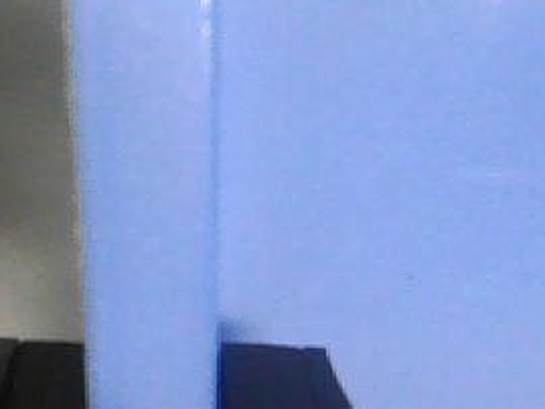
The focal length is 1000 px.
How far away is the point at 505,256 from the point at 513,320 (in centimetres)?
1.4

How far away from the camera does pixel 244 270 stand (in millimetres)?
169

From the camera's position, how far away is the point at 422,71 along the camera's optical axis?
0.16 meters

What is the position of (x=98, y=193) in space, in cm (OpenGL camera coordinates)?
(-1.4, 0.1, -8.0)

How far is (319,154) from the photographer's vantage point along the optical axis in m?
0.17

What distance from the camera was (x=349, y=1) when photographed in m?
0.15

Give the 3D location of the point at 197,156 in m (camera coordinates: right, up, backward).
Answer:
(-0.006, 0.004, -0.079)

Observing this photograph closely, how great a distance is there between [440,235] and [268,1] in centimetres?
5.3

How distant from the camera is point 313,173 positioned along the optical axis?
168 mm

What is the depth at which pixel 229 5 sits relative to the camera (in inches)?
5.78

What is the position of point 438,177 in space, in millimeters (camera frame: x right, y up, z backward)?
(27, 5, -172)

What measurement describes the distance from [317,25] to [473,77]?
0.03 m

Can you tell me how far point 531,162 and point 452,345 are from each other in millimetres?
37

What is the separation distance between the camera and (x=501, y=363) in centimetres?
19.2

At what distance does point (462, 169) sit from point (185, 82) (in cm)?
10.4

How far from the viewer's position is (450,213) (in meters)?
0.18

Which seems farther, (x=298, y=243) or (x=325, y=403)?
(x=298, y=243)

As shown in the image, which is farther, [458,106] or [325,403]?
[458,106]

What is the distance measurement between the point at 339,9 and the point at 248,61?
16 millimetres

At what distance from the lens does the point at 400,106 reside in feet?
0.54
